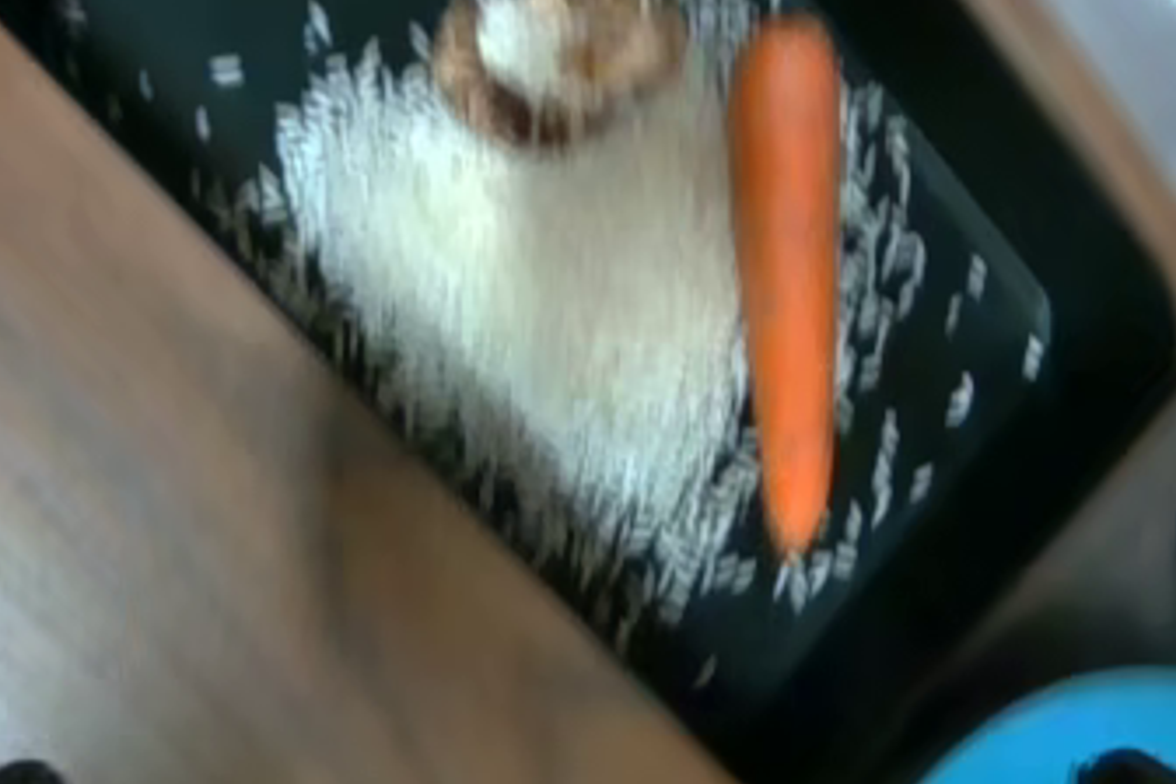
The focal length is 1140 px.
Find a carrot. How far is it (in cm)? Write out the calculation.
Location: (789, 68)
Edge pixels: (784, 19), (784, 551)
Span in pixels = 551 - 19 = 532 px
Actual span ~ 13.6 cm
Depth = focal length * actual span / span in pixels = 1140 * 13.6 / 532 = 29.1 cm
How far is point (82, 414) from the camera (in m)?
0.257
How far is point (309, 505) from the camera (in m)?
0.273
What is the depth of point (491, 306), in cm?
28.4
